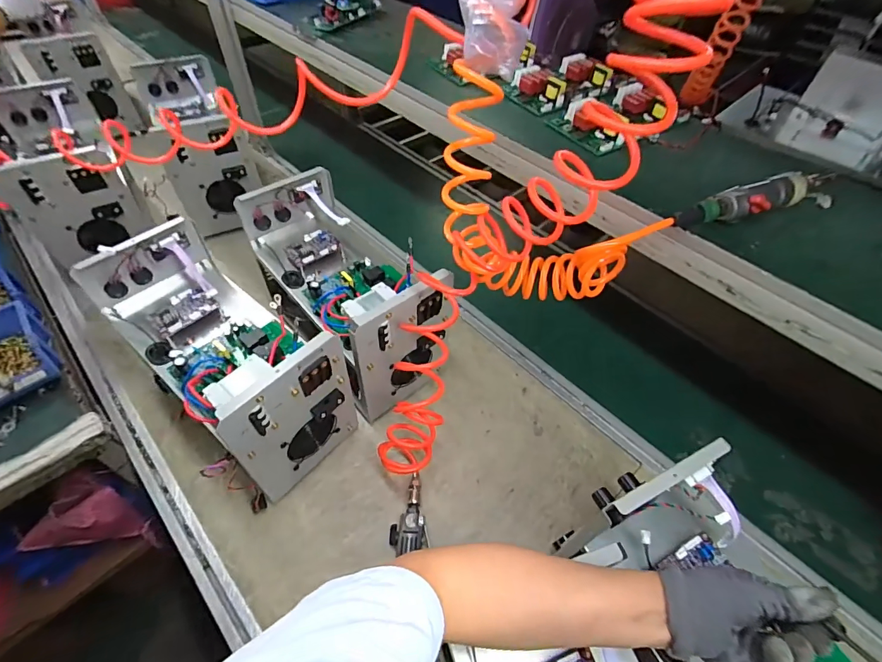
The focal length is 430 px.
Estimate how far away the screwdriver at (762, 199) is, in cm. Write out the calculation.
Opposite edges: (671, 219), (828, 194)
Actual size across the view ~ 20.1 cm
Size in the image = sqrt((828 - 671)**2 + (219 - 194)**2) = 159 px
Depth = focal length * actual size / size in the image = 430 * 20.1 / 159 = 54.4 cm
